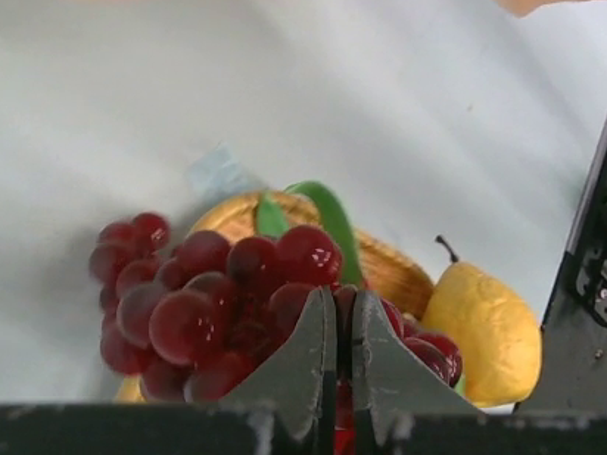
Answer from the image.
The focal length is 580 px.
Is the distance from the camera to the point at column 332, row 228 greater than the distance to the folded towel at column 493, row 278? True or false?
I can't tell, because I don't see any folded towel.

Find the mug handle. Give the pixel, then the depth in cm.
I don't see the mug handle anywhere in the frame.

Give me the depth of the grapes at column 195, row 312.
The depth is 17.2 cm.

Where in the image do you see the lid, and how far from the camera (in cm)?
I don't see the lid anywhere in the frame.

